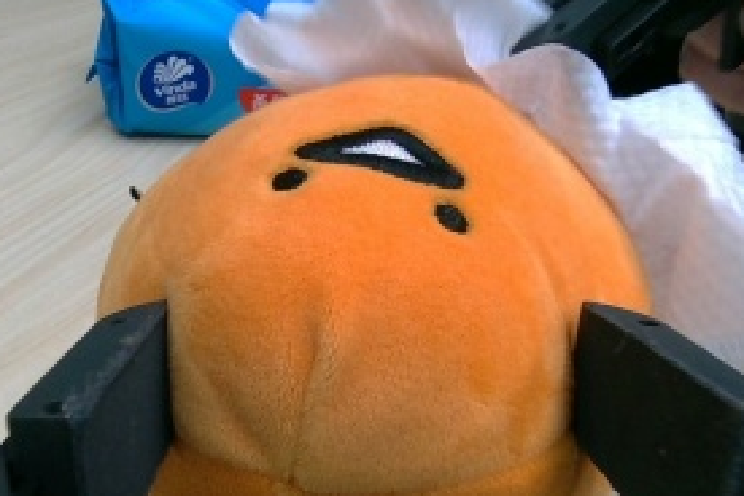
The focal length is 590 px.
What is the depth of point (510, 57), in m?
0.136
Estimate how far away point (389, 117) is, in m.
0.101
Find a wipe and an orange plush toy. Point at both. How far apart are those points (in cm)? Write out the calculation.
Wipe: pixel (648, 144), depth ≈ 12.9 cm
Orange plush toy: pixel (378, 243), depth ≈ 8.5 cm
Gap across the image ≈ 7.0 cm
Depth gap = 12.9 - 8.5 = 4.4 cm
Total distance = sqrt(gap across the image^2 + depth gap^2) = sqrt(7.0^2 + 4.4^2) = 8.3 cm
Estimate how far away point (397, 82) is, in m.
0.112
